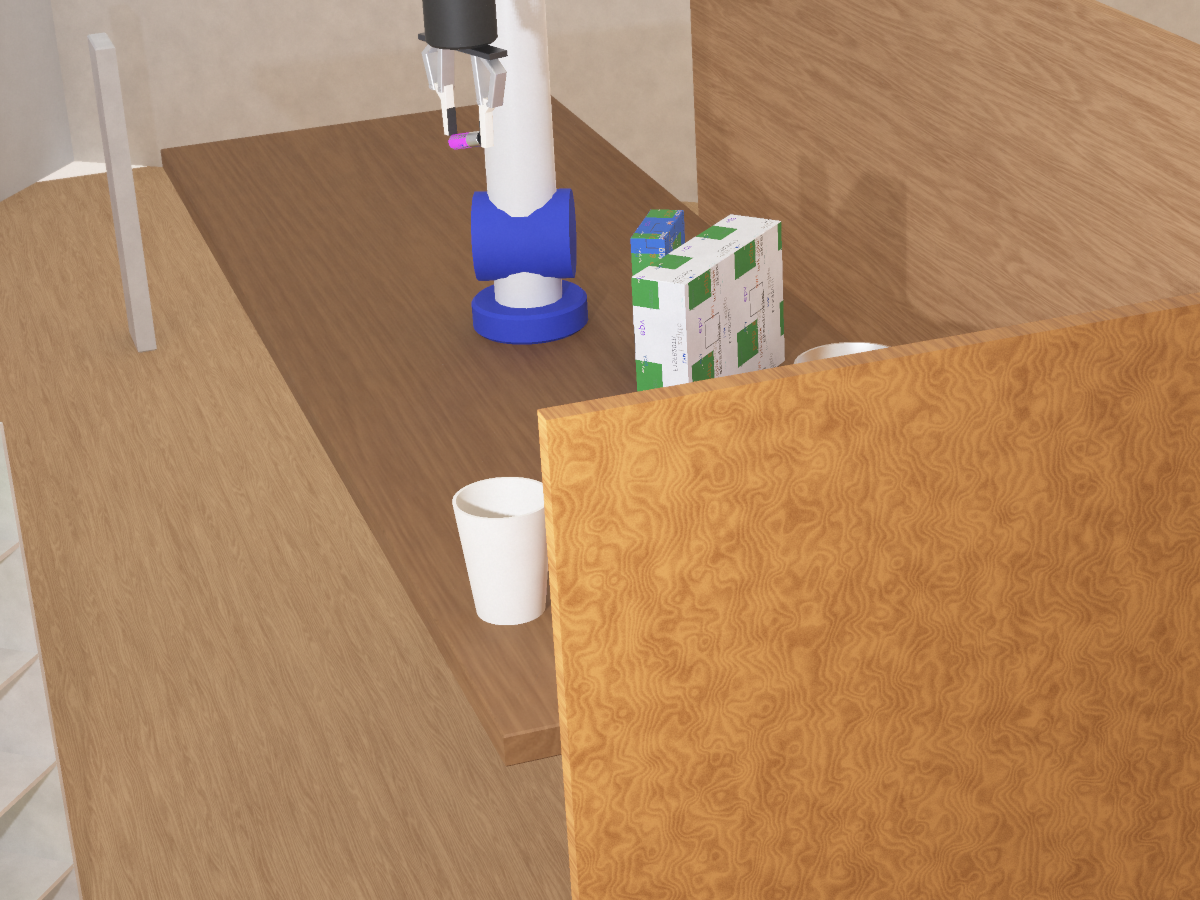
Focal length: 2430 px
[INFO] nearest pick (the cup seen at x=504, y=547, the box seen at x=711, y=306): the cup
[INFO] distance camera to the battery seen at x=465, y=140: 2.27 m
[INFO] distance from the box seen at x=711, y=306 to the cup seen at x=504, y=547: 0.50 m
[INFO] depth reading for the spot at pixel x=585, y=206: 3.19 m
[INFO] measured distance the battery seen at x=465, y=140 to the spot at pixel x=616, y=232: 0.84 m
